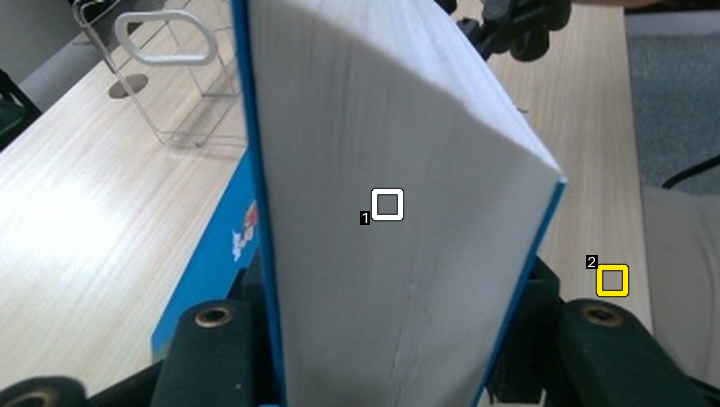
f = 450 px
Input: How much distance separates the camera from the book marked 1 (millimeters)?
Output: Around 59 millimetres.
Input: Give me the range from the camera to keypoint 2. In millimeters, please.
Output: 274 millimetres.
